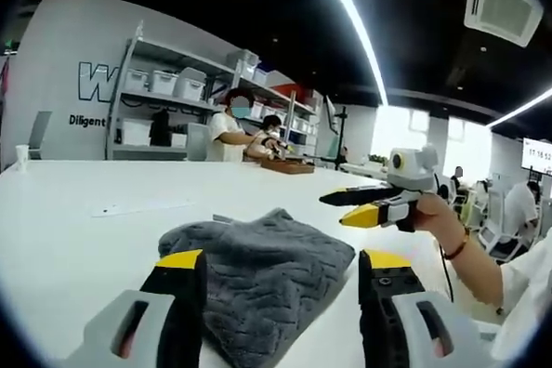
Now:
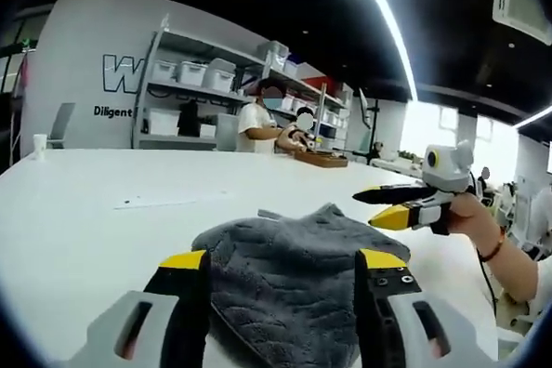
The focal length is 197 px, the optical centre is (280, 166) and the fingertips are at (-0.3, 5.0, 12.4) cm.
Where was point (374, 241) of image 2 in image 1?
[314, 240]
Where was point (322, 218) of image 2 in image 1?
[270, 221]
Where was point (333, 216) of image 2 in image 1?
[281, 219]
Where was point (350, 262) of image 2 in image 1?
[287, 257]
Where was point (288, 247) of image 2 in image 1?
[232, 243]
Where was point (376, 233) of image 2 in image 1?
[318, 233]
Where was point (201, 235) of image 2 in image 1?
[165, 235]
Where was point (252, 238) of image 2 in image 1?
[203, 236]
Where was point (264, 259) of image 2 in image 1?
[213, 253]
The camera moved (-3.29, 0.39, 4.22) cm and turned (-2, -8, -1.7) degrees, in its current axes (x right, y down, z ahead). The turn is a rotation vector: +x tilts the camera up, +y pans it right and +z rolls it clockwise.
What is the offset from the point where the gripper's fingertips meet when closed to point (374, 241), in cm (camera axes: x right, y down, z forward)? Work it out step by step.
In image 1: (314, 240)
Lens distortion: too large to triangulate
Depth ≈ 21.0 cm
Right of the camera ≈ 11.6 cm
Down from the camera ≈ 9.2 cm
Offset = (right, down, depth) - fingertips = (11.6, 9.2, 21.0) - (-0.3, 5.0, 12.4) = (11.9, 4.2, 8.6) cm
Between the fingers? no
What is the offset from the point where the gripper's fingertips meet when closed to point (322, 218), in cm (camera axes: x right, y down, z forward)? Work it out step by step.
In image 1: (270, 221)
Lens distortion: too large to triangulate
Depth ≈ 26.6 cm
Right of the camera ≈ 6.0 cm
Down from the camera ≈ 7.4 cm
Offset = (right, down, depth) - fingertips = (6.0, 7.4, 26.6) - (-0.3, 5.0, 12.4) = (6.3, 2.4, 14.2) cm
Between the fingers? no
